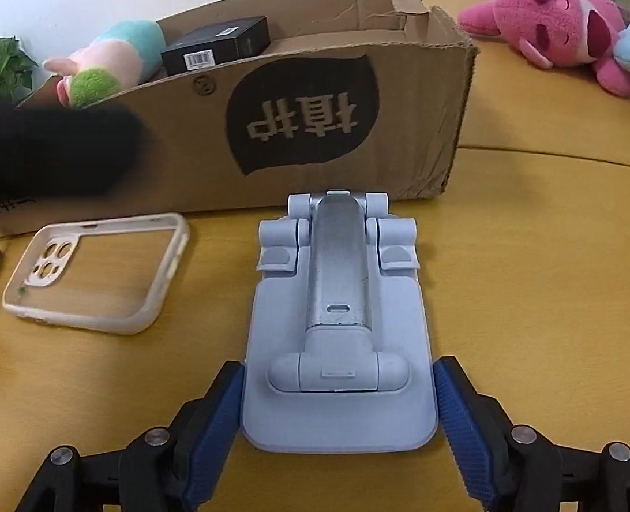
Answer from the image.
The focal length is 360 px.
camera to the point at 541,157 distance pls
Approximately 8.5 in.

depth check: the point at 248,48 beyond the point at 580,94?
Yep

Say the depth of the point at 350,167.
6.9 in from the camera.

